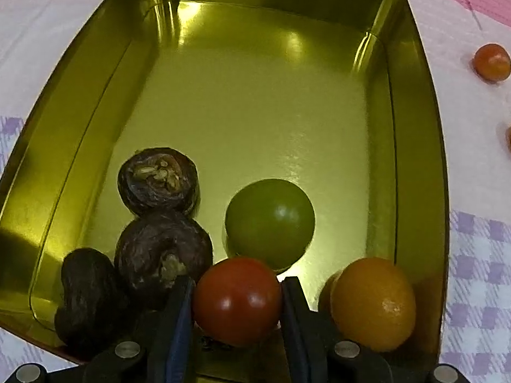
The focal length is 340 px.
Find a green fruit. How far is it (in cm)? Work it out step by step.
Location: (268, 217)
Edges: (229, 203), (311, 238)
Size in the image = √((311 - 229)² + (238 - 203)²) = 89 px
Physical size ≈ 3.6 cm
Distance = focal length × physical size / size in the image = 340 × 3.6 / 89 = 13.8 cm
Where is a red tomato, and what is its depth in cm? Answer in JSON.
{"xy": [238, 301], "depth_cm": 10.2}
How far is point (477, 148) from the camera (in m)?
0.181
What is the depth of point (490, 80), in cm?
20.4
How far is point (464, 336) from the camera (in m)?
0.138
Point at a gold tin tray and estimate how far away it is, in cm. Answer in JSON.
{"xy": [259, 65], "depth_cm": 19.6}
